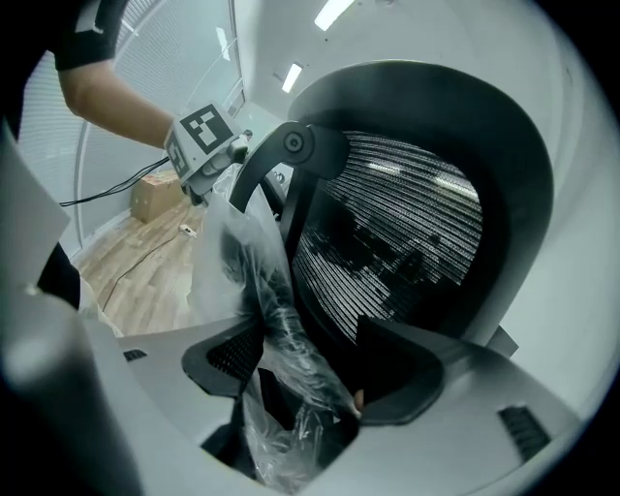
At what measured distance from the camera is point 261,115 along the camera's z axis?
3428mm

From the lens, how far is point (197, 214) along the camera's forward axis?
1934 mm

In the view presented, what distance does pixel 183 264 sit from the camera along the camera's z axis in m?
1.127

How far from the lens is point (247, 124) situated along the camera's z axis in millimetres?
3379

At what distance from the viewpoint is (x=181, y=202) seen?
1.901 meters
